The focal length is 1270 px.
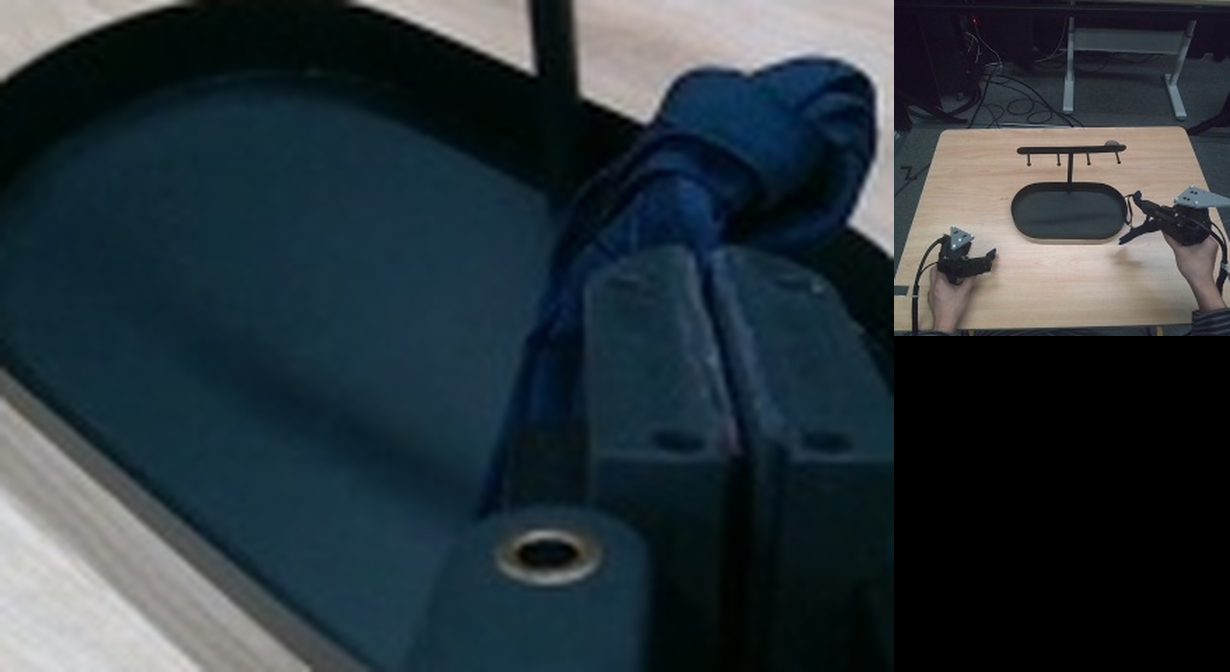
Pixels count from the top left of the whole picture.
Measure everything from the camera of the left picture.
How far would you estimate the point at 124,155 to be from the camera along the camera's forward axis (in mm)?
399

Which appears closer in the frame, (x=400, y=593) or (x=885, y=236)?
(x=400, y=593)

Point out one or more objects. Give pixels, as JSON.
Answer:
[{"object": "dark blue knotted cord", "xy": [733, 166]}]

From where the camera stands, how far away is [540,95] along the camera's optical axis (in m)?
0.327

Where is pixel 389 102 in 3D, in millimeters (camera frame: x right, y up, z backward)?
(-17, 73, -398)

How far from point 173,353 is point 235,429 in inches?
1.33

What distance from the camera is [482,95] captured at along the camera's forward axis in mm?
369

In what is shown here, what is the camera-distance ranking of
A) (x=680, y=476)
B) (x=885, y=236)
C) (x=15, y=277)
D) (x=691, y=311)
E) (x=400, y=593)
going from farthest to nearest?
(x=15, y=277), (x=885, y=236), (x=400, y=593), (x=691, y=311), (x=680, y=476)

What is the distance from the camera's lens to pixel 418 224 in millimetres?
358

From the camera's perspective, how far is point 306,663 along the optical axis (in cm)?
26.5

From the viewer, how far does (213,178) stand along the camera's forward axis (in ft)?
1.265

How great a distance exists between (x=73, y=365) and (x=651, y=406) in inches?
10.95

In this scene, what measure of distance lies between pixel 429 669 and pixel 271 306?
28.5cm

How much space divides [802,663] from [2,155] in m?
0.353

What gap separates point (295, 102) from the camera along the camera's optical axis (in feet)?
1.332

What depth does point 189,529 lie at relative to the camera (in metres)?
0.265

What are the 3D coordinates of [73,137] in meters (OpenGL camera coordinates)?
(-0.114, 0.062, -0.407)

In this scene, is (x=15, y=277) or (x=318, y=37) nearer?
(x=15, y=277)
